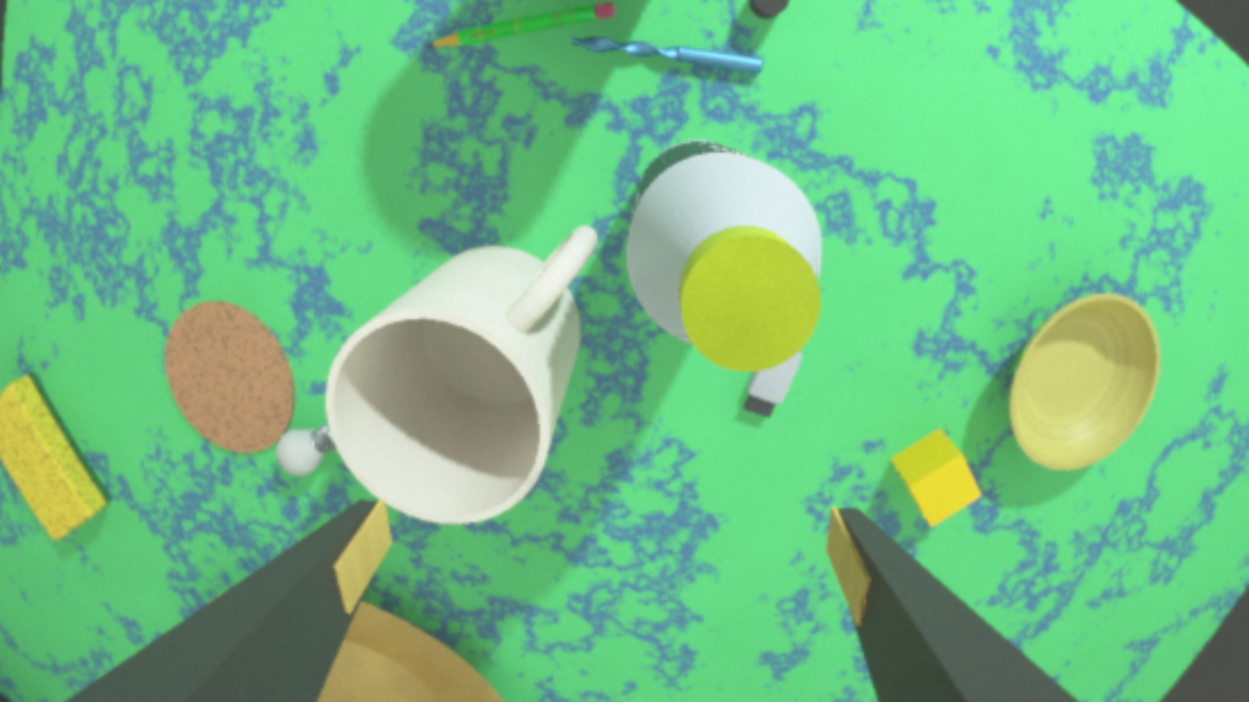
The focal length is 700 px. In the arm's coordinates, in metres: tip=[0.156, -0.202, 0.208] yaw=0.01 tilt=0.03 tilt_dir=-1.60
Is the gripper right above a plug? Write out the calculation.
Plug: pixel (771, 386)
Going straight down, the gripper lands at: (628, 308)
Error right in the picture: about 0.068 m
Error up in the picture: about -0.036 m
Picture right, in the arm's axes = (cos(yaw), sin(yaw)) = (cos(0.01), sin(0.01)) = (1.000, 0.010)
Picture up, in the arm's axes = (-sin(yaw), cos(yaw)) = (-0.010, 1.000)
Move = error right * picture right + error up * picture up = 0.068 * (1.000, 0.010) + (-0.036) * (-0.010, 1.000) = (0.068, -0.035) m
Goal = tip + move = (0.156, -0.202) + (0.068, -0.035) = (0.224, -0.237) m
Distance to move = sqrt(0.068^2 + (-0.035)^2) = 0.076 m
Lined up (within 0.02 m)? 0.076 >= 0.02, so no
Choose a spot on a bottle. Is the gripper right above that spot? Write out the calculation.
Bottle: pixel (735, 270)
Going straight down, the gripper lands at: (628, 308)
Error right in the picture: about 0.028 m
Error up in the picture: about 0.059 m
Picture right, in the arm's axes = (cos(yaw), sin(yaw)) = (cos(0.01), sin(0.01)) = (1.000, 0.010)
Picture up, in the arm's axes = (-sin(yaw), cos(yaw)) = (-0.010, 1.000)
Move = error right * picture right + error up * picture up = 0.028 * (1.000, 0.010) + 0.059 * (-0.010, 1.000) = (0.027, 0.059) m
Goal = tip + move = (0.156, -0.202) + (0.027, 0.059) = (0.183, -0.143) m
Distance to move = sqrt(0.027^2 + 0.059^2) = 0.065 m
Lined up (within 0.02 m)? 0.065 >= 0.02, so no
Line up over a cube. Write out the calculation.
Cube: pixel (937, 477)
Going straight down, the gripper lands at: (628, 308)
Error right in the picture: about 0.152 m
Error up in the picture: about -0.079 m
Picture right, in the arm's axes = (cos(yaw), sin(yaw)) = (cos(0.01), sin(0.01)) = (1.000, 0.010)
Picture up, in the arm's axes = (-sin(yaw), cos(yaw)) = (-0.010, 1.000)
Move = error right * picture right + error up * picture up = 0.152 * (1.000, 0.010) + (-0.079) * (-0.010, 1.000) = (0.153, -0.077) m
Goal = tip + move = (0.156, -0.202) + (0.153, -0.077) = (0.309, -0.279) m
Distance to move = sqrt(0.153^2 + (-0.077)^2) = 0.171 m
Lined up to begin with (within 0.02 m)? 0.171 >= 0.02, so no
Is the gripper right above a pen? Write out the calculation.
Pen: pixel (527, 23)
Going straight down, the gripper lands at: (628, 308)
Error right in the picture: about -0.045 m
Error up in the picture: about 0.131 m
Picture right, in the arm's axes = (cos(yaw), sin(yaw)) = (cos(0.01), sin(0.01)) = (1.000, 0.010)
Picture up, in the arm's axes = (-sin(yaw), cos(yaw)) = (-0.010, 1.000)
Move = error right * picture right + error up * picture up = -0.045 * (1.000, 0.010) + 0.131 * (-0.010, 1.000) = (-0.046, 0.131) m
Goal = tip + move = (0.156, -0.202) + (-0.046, 0.131) = (0.110, -0.071) m
Distance to move = sqrt((-0.046)^2 + 0.131^2) = 0.139 m
Lined up (within 0.02 m)? 0.139 >= 0.02, so no
